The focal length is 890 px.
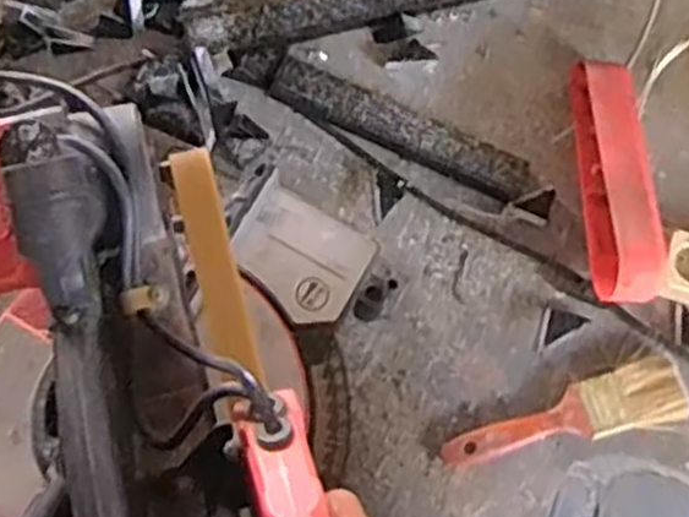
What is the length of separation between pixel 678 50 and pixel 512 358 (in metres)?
0.364

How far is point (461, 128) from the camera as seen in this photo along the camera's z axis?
859 millimetres

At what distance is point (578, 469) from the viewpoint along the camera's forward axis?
0.641 meters

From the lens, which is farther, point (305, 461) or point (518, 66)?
point (518, 66)

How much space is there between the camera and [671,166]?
87.3 cm

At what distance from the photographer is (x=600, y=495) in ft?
2.017

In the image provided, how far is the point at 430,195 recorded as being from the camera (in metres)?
0.843

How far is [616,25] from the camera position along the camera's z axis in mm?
903

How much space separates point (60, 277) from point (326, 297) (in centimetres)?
29.5

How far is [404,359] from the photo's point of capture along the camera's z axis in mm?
807

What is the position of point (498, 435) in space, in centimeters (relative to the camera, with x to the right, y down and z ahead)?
(13.1, 14.8, 79.1)

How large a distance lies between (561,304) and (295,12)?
14.84 inches

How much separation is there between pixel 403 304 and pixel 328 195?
0.123 metres

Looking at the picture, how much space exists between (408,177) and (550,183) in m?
0.136

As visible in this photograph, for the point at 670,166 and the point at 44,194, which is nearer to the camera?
the point at 44,194

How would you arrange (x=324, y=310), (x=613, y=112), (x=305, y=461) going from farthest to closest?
(x=613, y=112) > (x=324, y=310) > (x=305, y=461)

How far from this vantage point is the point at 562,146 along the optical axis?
868 millimetres

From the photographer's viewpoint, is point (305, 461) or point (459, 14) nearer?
point (305, 461)

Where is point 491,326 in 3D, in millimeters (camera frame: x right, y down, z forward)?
(132, 59, 819)

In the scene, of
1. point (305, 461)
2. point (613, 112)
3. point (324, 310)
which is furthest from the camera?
point (613, 112)

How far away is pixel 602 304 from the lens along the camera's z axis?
2.686 feet

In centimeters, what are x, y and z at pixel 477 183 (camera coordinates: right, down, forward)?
(12.6, -7.3, 84.2)

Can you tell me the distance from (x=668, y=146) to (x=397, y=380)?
1.167 ft
